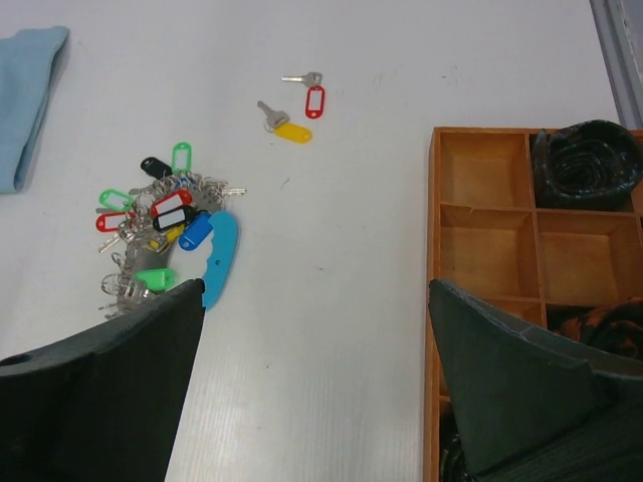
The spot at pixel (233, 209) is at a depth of 43.9 cm.
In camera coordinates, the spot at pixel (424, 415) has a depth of 33.6 cm.
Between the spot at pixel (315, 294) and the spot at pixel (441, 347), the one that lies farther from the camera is the spot at pixel (315, 294).
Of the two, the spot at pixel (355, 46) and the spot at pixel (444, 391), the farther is the spot at pixel (355, 46).
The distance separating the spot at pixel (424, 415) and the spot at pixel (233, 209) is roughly 28.3 cm.
